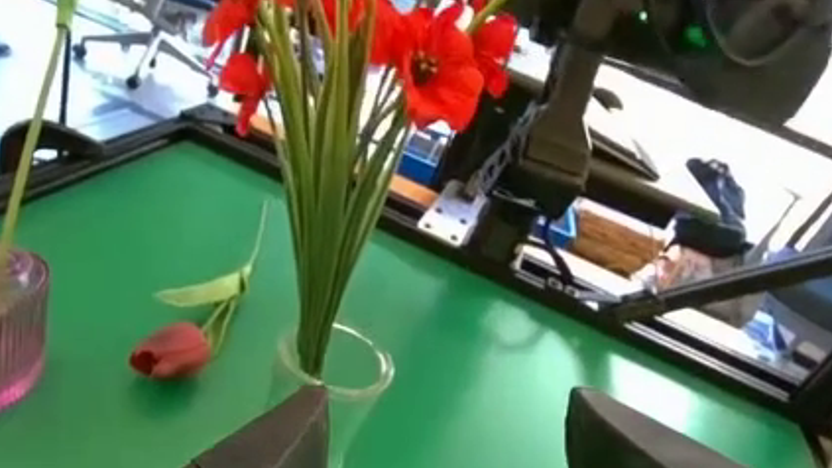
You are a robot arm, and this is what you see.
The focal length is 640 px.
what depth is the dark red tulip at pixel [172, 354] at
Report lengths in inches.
15.1
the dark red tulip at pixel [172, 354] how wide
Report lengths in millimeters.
45
